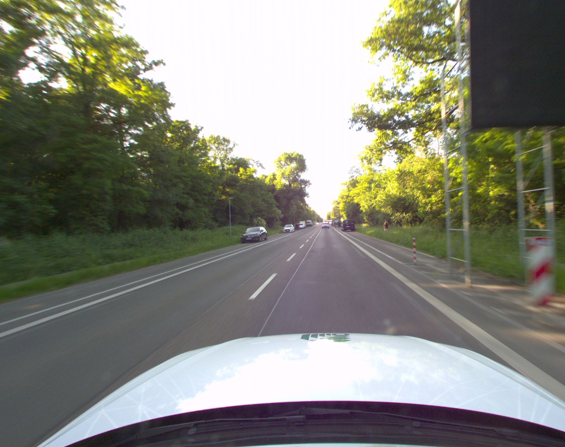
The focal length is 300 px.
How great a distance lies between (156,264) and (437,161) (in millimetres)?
25068

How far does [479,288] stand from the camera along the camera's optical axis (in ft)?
20.3

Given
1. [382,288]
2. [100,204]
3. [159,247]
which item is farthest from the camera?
[159,247]

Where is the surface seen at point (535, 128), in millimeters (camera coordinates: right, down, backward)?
(5666, -2101, -5908)

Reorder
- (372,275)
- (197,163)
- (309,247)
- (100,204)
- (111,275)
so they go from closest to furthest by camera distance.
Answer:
(372,275)
(111,275)
(309,247)
(100,204)
(197,163)

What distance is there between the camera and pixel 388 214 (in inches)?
1669

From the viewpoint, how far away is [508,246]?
42.1 feet

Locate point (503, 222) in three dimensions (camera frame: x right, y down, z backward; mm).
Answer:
(14730, -69, -17960)

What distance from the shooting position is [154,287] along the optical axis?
27.6ft

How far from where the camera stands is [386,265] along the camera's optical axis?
10.1 meters

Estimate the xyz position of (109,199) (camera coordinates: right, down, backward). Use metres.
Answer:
(-11.43, -1.58, -21.72)

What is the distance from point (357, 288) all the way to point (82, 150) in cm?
1907

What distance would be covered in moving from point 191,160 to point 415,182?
26596mm

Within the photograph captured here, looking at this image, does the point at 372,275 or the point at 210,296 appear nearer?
the point at 210,296

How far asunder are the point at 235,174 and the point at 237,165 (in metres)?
5.65

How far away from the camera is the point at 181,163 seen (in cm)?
3640

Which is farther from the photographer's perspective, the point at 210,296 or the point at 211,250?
the point at 211,250

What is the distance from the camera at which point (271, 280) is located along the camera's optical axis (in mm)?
8084

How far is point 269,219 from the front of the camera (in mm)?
67740

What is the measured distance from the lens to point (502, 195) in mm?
18166

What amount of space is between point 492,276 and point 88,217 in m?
22.5

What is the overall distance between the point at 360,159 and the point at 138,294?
24.0m
